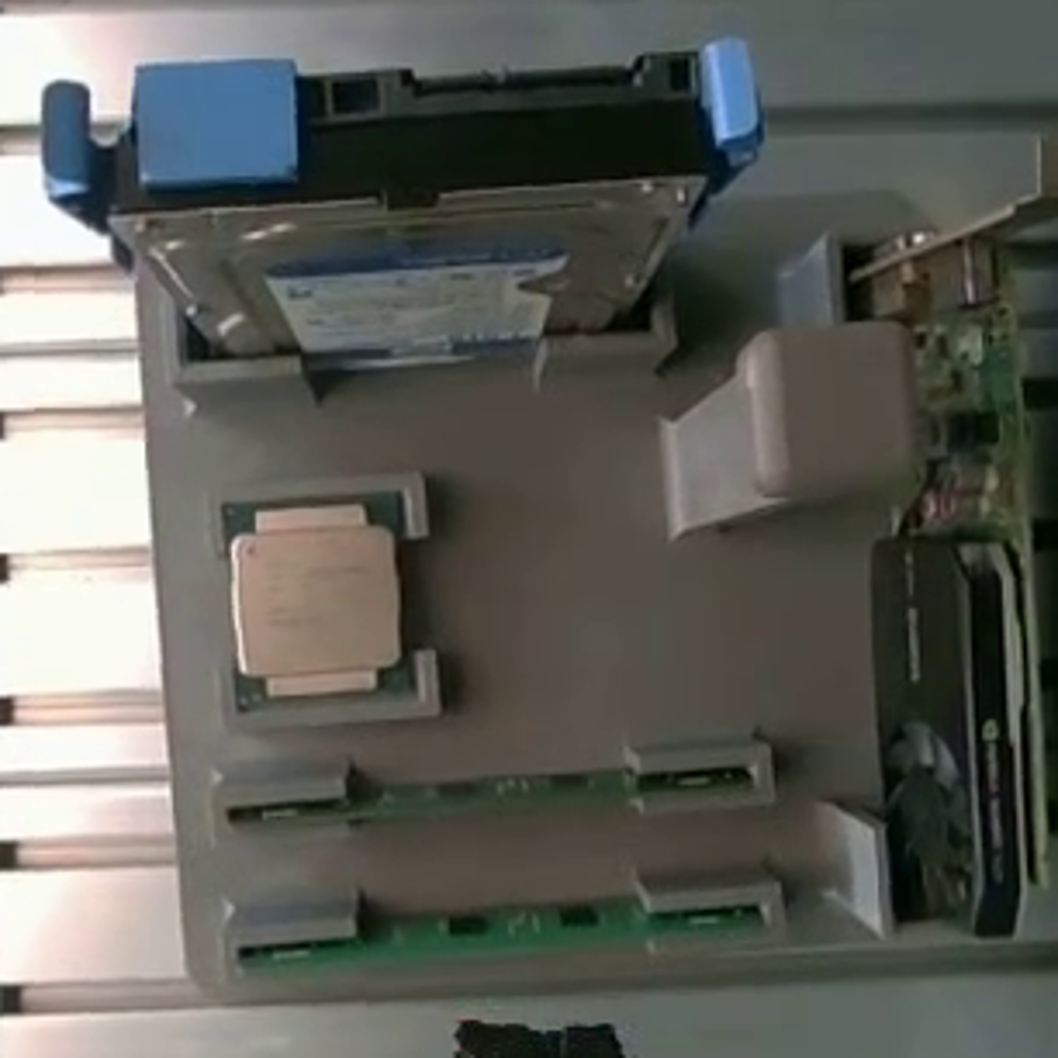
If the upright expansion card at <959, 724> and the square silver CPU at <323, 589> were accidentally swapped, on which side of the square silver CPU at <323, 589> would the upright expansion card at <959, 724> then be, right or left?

Left

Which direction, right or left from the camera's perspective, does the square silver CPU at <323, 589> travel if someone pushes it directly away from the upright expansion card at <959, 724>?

Left

